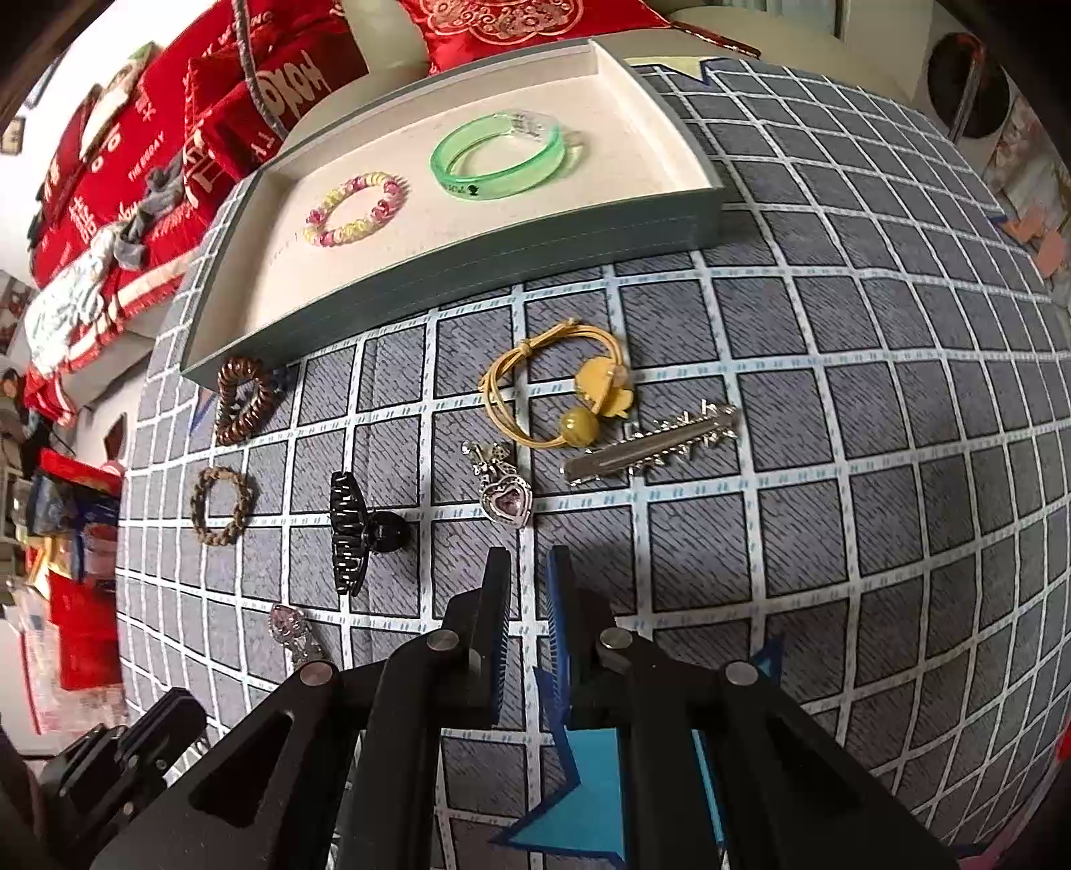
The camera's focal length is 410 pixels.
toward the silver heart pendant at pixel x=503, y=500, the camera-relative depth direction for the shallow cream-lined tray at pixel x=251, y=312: closer
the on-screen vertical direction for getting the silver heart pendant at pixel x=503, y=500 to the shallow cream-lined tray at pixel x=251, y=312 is up
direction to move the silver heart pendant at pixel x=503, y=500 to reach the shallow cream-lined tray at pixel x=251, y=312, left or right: left
